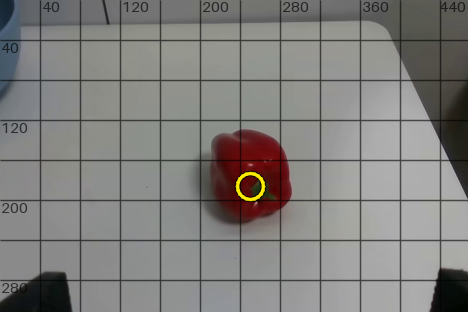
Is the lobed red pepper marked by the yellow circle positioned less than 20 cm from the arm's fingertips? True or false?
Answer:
False
